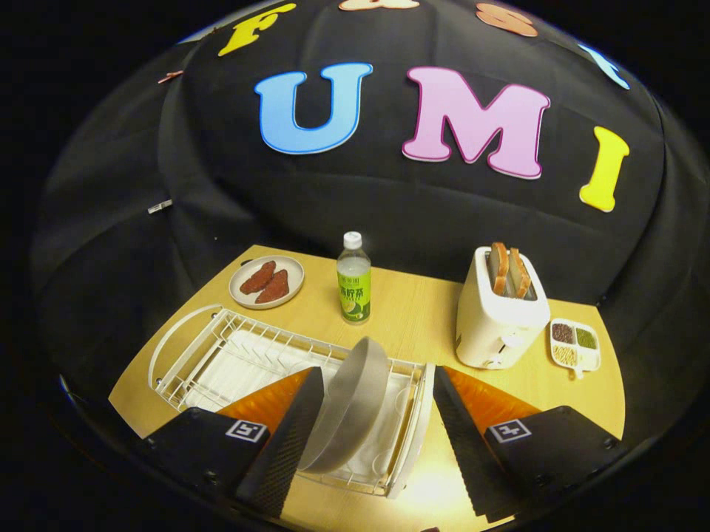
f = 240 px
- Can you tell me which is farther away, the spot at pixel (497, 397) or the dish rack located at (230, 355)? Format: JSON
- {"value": "dish rack located at (230, 355)"}
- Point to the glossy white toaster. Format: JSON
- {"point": [498, 321]}
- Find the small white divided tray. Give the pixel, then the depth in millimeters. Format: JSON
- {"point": [575, 344], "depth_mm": 334}
